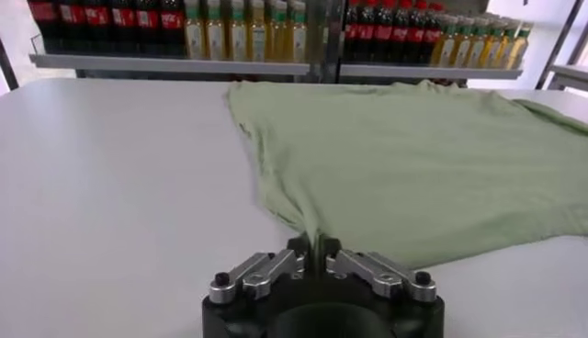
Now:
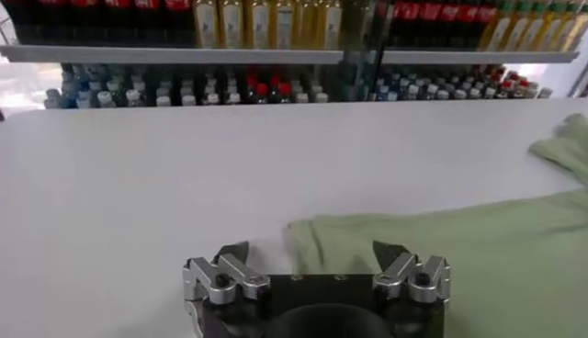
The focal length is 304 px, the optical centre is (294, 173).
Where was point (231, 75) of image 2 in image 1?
hidden
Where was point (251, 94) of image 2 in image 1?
hidden
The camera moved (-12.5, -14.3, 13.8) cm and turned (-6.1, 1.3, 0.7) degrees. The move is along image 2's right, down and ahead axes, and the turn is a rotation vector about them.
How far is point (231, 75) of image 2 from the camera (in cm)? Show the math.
Same point in image 1: hidden, so can't triangulate
Estimated depth: about 105.6 cm
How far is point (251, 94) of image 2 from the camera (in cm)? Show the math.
Same point in image 1: hidden, so can't triangulate
Estimated depth: about 97.3 cm
